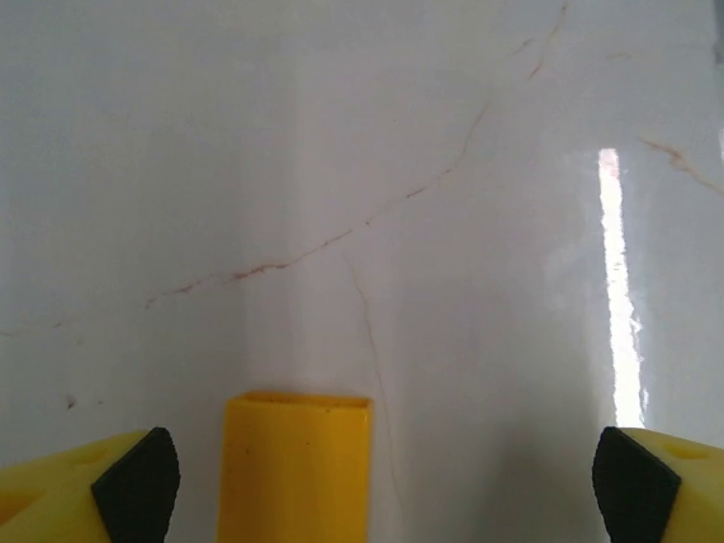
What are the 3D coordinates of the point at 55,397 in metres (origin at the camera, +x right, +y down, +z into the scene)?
(-0.077, 0.032, 0.126)

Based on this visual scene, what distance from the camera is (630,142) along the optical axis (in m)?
0.12

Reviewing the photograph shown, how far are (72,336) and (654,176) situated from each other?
0.15 metres

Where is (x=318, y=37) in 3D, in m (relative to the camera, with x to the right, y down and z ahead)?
(-0.011, -0.061, 0.130)

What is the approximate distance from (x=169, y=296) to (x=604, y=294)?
0.349ft

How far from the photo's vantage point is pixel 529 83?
0.12 m

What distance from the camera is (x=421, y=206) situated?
4.83 inches

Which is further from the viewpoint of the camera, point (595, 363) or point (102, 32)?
point (102, 32)

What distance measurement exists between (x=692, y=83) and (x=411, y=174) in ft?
0.24

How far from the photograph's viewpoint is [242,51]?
0.431 feet

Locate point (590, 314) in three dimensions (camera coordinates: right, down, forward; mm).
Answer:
(54, 10, 117)

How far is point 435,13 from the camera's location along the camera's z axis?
12.8 cm

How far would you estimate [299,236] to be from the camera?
125 millimetres

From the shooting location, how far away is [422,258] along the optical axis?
12.1 centimetres

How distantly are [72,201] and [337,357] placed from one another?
0.08 meters

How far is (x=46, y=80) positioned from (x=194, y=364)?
8.7cm

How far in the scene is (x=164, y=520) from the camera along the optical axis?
0.297 ft

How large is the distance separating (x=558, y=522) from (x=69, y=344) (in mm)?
126

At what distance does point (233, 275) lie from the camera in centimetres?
12.5
